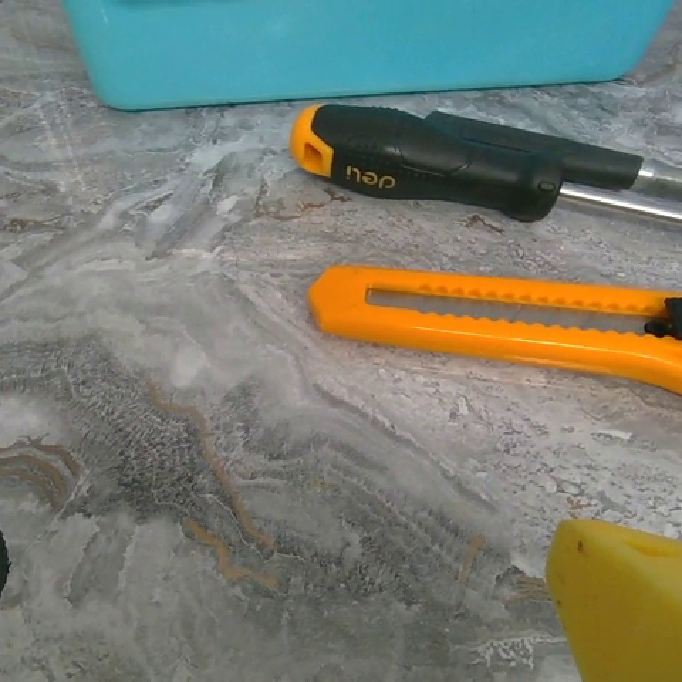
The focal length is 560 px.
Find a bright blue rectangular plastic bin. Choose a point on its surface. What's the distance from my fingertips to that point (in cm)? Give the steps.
Where the fingertips would meet: at (269, 551), depth ~ 9.3 cm
Bright blue rectangular plastic bin: at (151, 53), depth ~ 23.0 cm
Forward = object depth - fingertip depth = 23.0 - 9.3 = 13.7 cm
Right of the fingertips ~ -4.7 cm
Down from the fingertips ~ -15.5 cm
Distance = sqrt(forward**2 + right**2 + down**2) = sqrt(13.7**2 + (-4.7)**2 + (-15.5)**2) = 21.2 cm
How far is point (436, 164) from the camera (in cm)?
19.6
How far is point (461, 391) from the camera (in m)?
0.165
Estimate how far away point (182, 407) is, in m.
0.167
